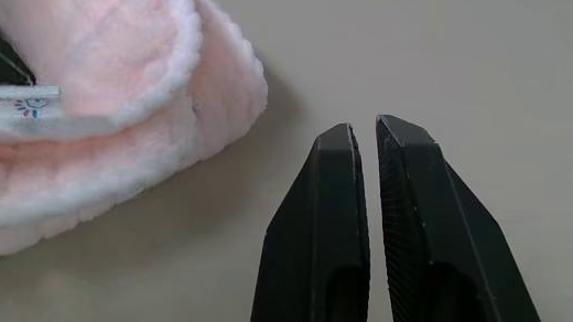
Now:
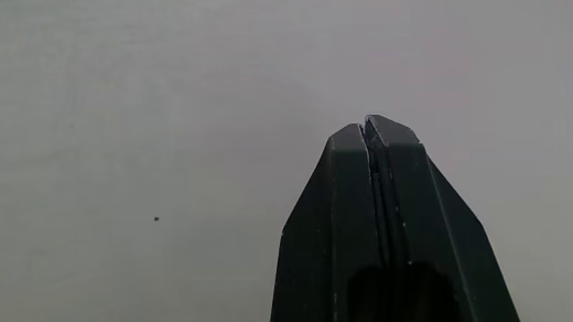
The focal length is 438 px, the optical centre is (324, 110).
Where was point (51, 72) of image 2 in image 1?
out of view
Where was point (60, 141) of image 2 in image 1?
out of view
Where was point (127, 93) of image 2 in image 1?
out of view
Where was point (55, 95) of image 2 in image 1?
out of view
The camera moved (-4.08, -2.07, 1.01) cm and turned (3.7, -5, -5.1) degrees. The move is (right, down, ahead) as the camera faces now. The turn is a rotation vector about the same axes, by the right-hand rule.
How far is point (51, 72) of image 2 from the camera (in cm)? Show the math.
In image 1: out of view, so can't triangulate
Depth: about 22.5 cm
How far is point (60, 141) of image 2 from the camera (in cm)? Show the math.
In image 1: out of view, so can't triangulate
Depth: about 19.3 cm
